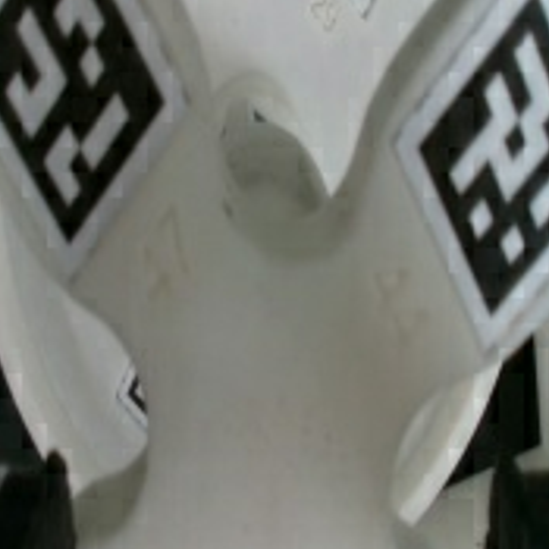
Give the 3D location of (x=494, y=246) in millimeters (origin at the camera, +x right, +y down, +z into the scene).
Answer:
(33, -2, 76)

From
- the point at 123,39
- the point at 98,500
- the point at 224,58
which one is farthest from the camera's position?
the point at 224,58

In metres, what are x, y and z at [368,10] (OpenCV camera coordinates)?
(0.034, -0.053, 0.177)

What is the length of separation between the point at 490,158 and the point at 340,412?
0.03m

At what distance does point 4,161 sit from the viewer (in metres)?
0.07

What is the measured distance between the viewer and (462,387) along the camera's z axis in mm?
201

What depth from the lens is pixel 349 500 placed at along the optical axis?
87 millimetres

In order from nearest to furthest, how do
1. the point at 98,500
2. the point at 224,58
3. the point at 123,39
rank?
the point at 123,39 < the point at 98,500 < the point at 224,58

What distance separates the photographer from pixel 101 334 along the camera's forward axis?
7.60 inches

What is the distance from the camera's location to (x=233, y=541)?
0.290 feet

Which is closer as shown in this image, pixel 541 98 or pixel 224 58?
pixel 541 98

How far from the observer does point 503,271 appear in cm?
7.7

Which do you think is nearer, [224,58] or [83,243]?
[83,243]

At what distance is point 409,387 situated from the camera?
0.270 ft

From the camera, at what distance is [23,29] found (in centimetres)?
6.7

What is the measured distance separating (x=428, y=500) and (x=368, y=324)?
0.466ft

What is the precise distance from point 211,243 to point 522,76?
0.05 metres

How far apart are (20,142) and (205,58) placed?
4.40 inches

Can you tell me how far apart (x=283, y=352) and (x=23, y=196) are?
4.2 cm

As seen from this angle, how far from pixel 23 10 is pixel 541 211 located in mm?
76

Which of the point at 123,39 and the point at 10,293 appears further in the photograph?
the point at 10,293

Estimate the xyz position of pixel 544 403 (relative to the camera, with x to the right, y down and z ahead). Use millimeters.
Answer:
(113, 30, 216)

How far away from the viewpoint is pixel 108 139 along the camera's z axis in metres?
0.07
